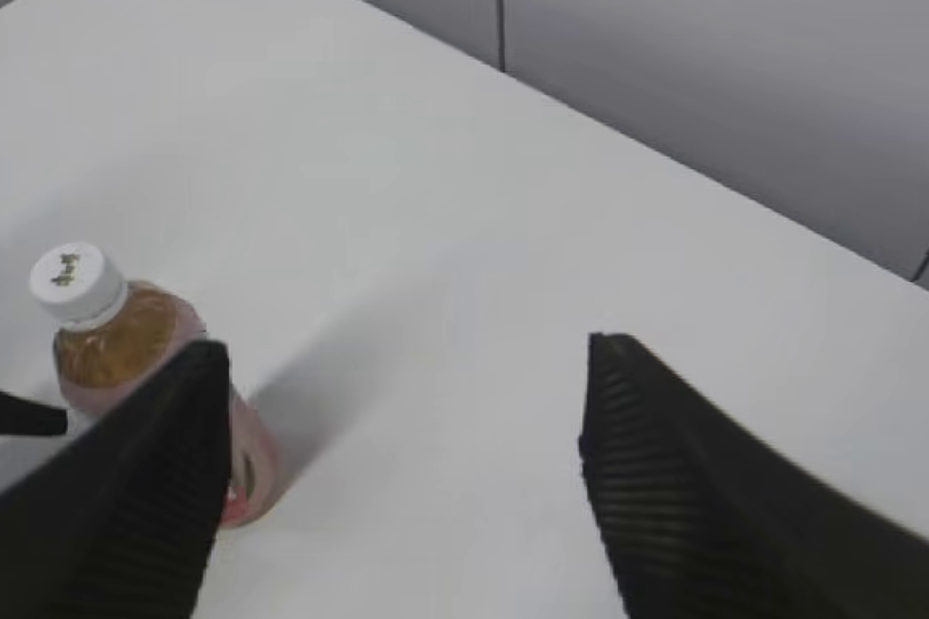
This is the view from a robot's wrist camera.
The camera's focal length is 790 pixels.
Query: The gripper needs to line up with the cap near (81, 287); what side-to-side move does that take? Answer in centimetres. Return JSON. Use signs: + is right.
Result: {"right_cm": -13.3}
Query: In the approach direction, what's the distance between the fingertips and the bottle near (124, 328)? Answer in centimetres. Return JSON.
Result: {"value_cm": 20.2}
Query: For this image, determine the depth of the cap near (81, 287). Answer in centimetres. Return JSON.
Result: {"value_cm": 33.1}
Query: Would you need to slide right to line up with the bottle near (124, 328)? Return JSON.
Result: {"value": false}
